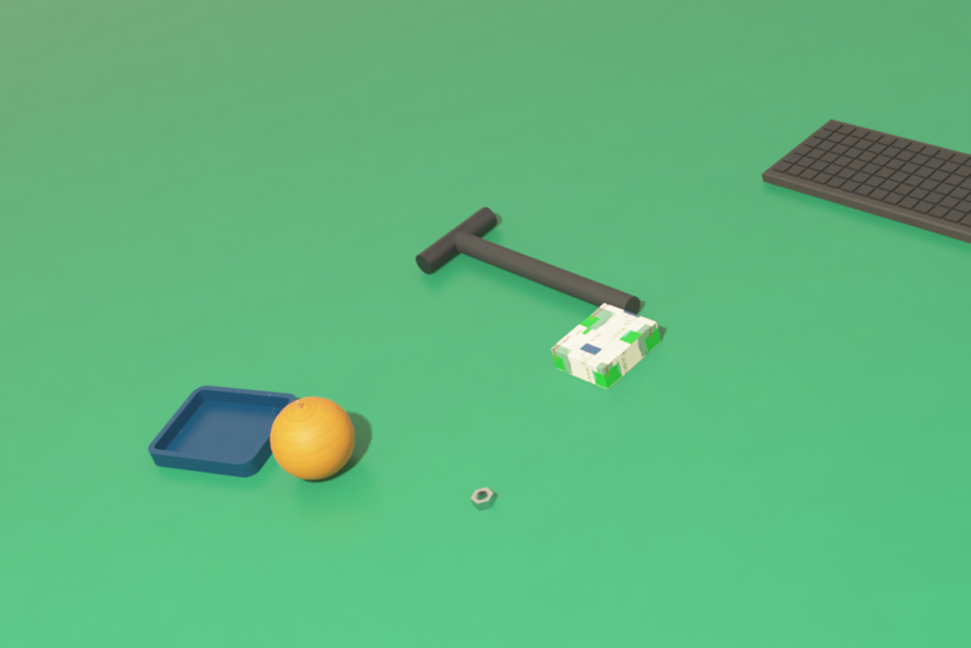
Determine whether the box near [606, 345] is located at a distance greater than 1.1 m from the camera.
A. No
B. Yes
B
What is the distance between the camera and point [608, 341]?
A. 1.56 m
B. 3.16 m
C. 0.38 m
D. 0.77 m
A
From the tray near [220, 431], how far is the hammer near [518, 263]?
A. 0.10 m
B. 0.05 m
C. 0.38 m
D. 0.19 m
C
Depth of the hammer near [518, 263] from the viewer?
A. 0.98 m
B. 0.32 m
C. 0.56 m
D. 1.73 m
D
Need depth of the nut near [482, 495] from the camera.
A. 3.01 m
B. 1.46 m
B
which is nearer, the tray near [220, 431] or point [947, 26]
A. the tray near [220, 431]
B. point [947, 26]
A
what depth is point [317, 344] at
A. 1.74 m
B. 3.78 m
A
